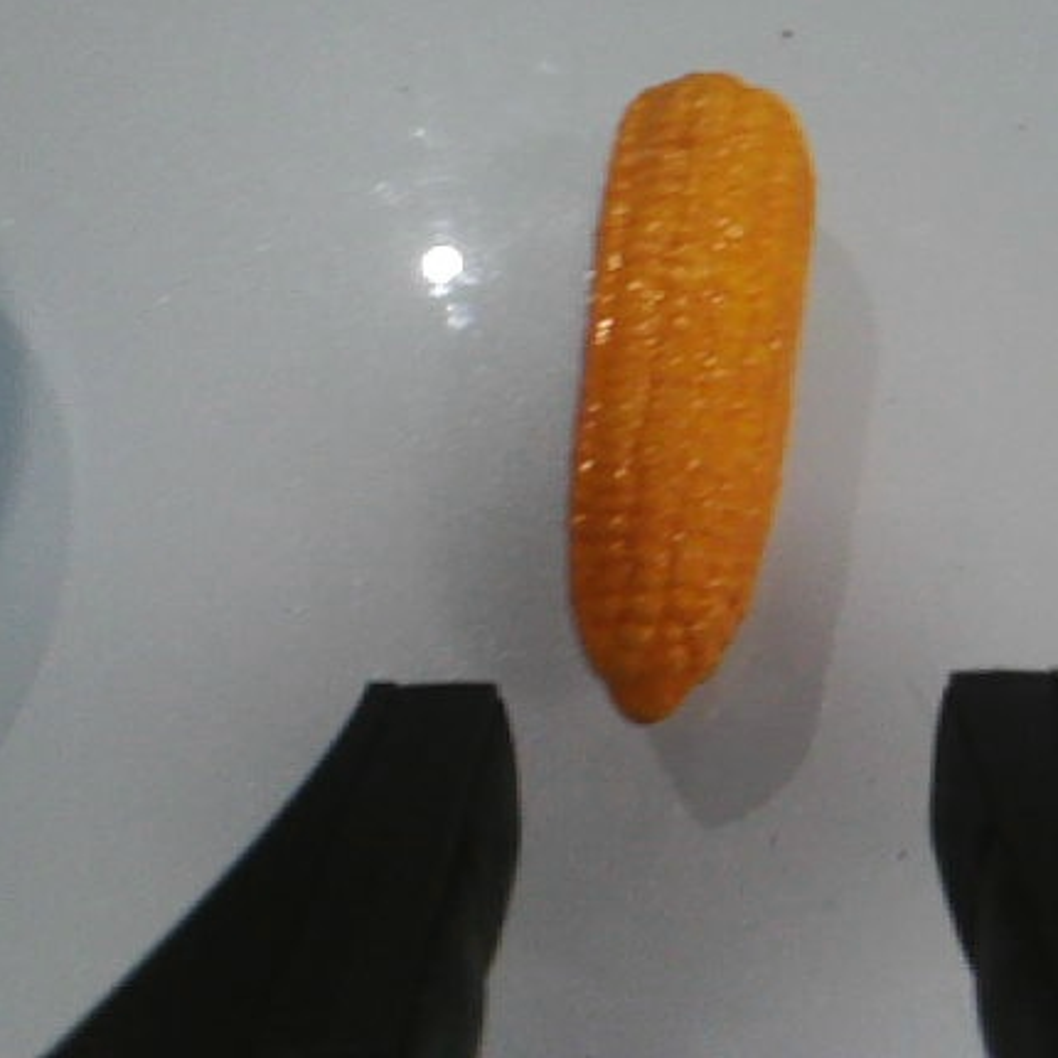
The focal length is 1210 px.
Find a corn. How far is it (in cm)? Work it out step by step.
Pixel: (707, 220)
Endpoints: (645, 722), (724, 75)
Span in pixels = sqrt((724 - 645)^2 + (722 - 75)^2) = 652 px
Actual span ≈ 13.4 cm
Depth = focal length * actual span / span in pixels = 1210 * 13.4 / 652 = 24.9 cm
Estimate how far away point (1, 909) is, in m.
0.254
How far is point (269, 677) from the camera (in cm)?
26.5
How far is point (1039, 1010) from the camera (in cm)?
8.4
